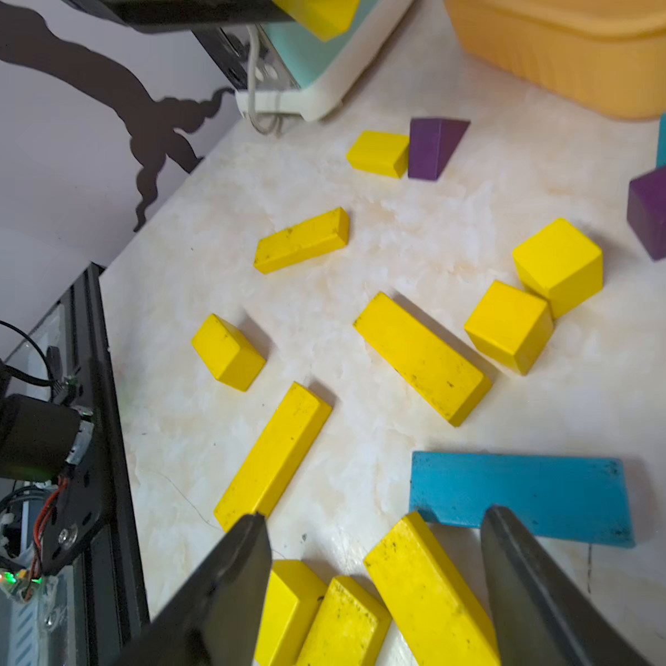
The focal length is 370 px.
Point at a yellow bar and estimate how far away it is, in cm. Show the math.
Location: (431, 594)
Opposite edges: (396, 624), (465, 583)
Size in the image = sqrt((465 - 396)**2 + (624 - 583)**2) = 80 px
True size ~ 3.3 cm
Depth = focal length * true size / size in the image = 370 * 3.3 / 80 = 15.3 cm
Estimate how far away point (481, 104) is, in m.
0.300
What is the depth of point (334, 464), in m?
0.226
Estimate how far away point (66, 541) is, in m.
0.291
